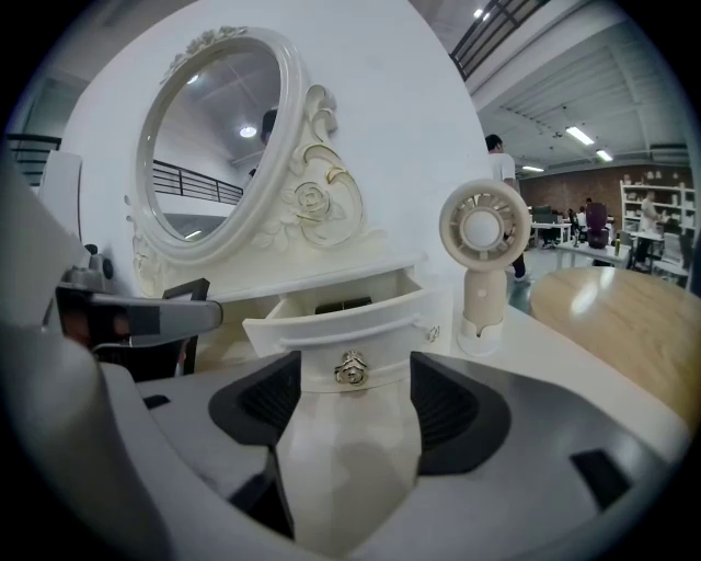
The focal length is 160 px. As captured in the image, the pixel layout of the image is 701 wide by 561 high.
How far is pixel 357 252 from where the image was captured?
0.952 ft

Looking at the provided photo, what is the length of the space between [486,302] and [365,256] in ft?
0.67

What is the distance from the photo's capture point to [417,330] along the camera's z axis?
0.10 metres

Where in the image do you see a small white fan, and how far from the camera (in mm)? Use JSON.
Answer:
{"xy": [484, 259], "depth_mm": 114}

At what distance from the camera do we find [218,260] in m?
0.28

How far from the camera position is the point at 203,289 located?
17.9 centimetres

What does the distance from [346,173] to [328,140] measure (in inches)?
2.82

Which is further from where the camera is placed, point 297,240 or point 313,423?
point 297,240

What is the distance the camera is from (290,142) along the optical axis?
22.9 cm

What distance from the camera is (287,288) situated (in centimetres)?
16.5

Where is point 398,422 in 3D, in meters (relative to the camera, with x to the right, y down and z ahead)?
(0.033, 0.109, 0.096)

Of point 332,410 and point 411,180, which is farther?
point 411,180

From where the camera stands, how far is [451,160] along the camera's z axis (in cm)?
28.0

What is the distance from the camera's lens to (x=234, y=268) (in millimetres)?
289

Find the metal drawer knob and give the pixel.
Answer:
(352, 370)

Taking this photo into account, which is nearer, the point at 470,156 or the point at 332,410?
the point at 332,410

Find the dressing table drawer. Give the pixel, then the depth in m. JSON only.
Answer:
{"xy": [348, 316], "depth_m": 0.101}

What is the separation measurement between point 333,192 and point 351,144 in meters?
0.10

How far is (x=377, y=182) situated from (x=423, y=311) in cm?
25.3

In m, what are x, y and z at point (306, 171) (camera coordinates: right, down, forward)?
(-0.081, -0.177, 0.251)
